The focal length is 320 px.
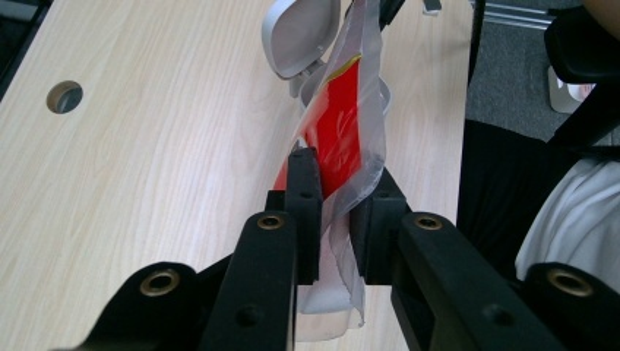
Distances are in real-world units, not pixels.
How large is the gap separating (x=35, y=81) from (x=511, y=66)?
1275mm

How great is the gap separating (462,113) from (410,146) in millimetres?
80

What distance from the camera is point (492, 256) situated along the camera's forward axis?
1.328 ft

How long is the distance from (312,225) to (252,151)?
311 mm

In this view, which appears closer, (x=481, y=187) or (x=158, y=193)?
(x=158, y=193)

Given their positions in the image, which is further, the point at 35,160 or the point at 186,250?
the point at 35,160

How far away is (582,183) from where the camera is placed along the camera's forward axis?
383mm

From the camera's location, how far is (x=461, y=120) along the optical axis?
384mm

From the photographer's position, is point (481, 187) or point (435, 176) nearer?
point (435, 176)

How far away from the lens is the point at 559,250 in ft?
1.164

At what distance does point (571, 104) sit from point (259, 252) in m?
1.250

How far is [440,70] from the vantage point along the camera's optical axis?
0.404m

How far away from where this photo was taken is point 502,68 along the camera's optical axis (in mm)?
1079

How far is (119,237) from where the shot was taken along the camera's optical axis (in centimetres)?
36.2

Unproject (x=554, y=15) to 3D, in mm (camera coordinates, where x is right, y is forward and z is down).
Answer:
(870, 1108, -563)

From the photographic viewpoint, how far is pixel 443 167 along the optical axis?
1.208 feet

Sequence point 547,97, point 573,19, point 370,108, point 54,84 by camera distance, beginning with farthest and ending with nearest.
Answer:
point 547,97
point 54,84
point 573,19
point 370,108

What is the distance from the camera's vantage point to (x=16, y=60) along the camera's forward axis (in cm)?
120.5

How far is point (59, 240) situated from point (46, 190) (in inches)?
2.64

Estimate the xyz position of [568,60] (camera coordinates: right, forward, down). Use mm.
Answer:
(277, 334, -122)

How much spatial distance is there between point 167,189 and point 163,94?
0.428ft

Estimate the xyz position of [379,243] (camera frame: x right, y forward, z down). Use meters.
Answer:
(0.020, 0.088, 0.019)

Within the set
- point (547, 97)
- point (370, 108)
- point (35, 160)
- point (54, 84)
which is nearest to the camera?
point (370, 108)
